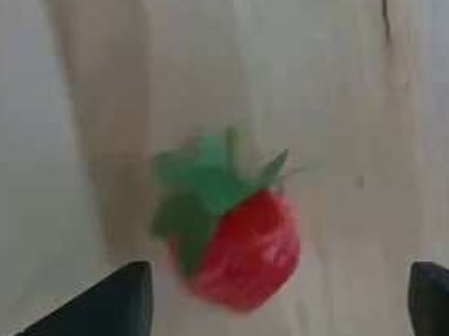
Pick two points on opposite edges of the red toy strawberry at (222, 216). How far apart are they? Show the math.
Real span ≈ 4.4 cm
Opposite edges: (212, 137), (235, 311)
Span in pixels = √((235 − 212)² + (311 − 137)²) = 176 px
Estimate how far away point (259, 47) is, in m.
0.135
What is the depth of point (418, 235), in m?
0.151
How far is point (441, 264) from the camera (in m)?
0.153
